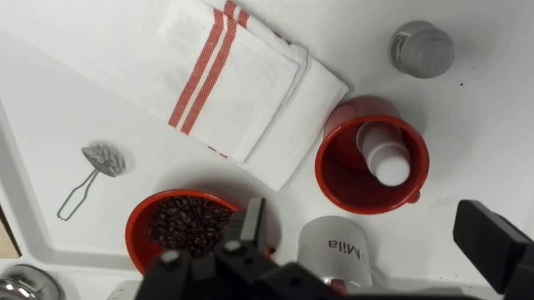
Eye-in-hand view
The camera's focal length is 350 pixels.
Prompt: Is a leftward sweep from the image centre the one that risks meeting the grey shaker at pixel (x=424, y=50)?
(A) no
(B) yes
Response: A

Prompt: Scanning the photo from its left edge to its right, does the centre come after or before the pale shaker at pixel (x=390, y=159)?
(A) after
(B) before
Response: B

Prompt: To have a horizontal scan of the image reach the grey shaker at pixel (x=424, y=50) before the pale Mila mug, should it begin at the left or right edge?
(A) right
(B) left
Response: A

